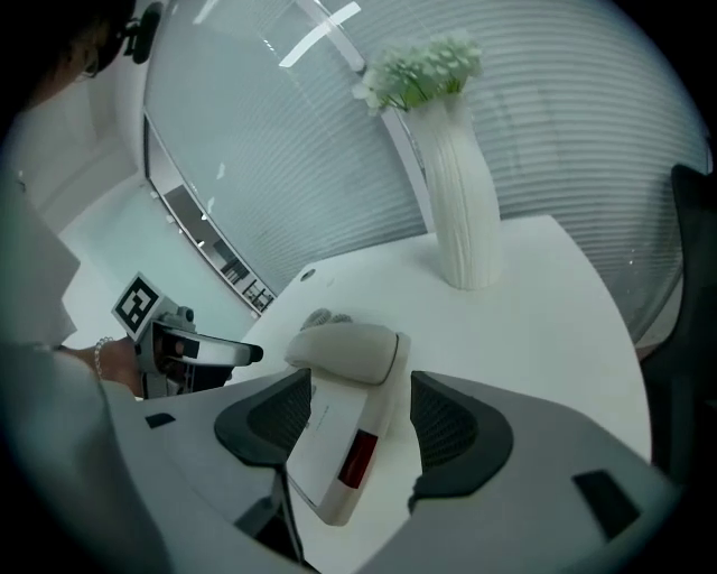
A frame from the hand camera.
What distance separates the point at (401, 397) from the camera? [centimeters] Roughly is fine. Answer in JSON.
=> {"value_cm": 16}
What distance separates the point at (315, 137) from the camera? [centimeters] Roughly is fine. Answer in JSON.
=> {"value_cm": 36}
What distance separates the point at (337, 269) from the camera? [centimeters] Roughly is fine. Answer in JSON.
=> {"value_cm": 49}
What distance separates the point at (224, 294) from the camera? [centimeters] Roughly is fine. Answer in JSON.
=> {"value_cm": 150}
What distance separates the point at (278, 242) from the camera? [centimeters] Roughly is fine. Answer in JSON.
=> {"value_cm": 71}
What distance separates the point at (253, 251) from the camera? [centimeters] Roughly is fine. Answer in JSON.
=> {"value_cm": 83}
